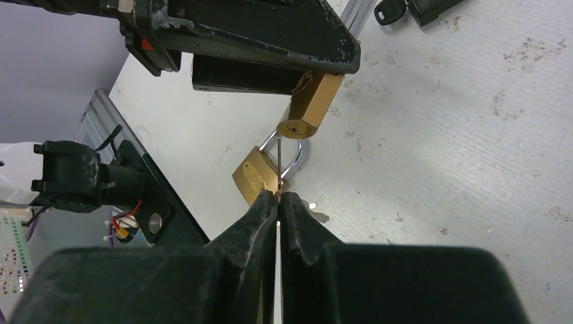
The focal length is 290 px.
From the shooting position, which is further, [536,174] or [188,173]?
[188,173]

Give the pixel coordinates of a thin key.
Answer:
[279, 163]

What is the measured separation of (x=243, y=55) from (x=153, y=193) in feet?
1.300

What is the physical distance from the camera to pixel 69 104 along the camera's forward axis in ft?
2.015

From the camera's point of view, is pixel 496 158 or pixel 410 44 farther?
pixel 410 44

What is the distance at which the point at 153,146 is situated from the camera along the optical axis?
49.1cm

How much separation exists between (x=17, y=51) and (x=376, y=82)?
2.011ft

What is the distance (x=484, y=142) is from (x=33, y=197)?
0.484m

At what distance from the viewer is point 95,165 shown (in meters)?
0.399

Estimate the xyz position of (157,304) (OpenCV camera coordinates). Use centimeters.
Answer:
(-1.3, 1.5, 3.0)

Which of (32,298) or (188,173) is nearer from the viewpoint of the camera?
(32,298)

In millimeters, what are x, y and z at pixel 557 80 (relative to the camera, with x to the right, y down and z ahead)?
(206, -61, 219)

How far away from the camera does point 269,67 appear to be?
0.175m

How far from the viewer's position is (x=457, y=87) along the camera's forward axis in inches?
10.04

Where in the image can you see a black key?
(390, 10)

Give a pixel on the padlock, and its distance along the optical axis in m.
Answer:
(309, 106), 0.129 m

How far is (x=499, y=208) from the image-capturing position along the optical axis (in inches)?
8.87

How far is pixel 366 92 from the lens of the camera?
11.83 inches

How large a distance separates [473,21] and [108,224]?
0.590 metres

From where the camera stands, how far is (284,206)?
11.6 centimetres
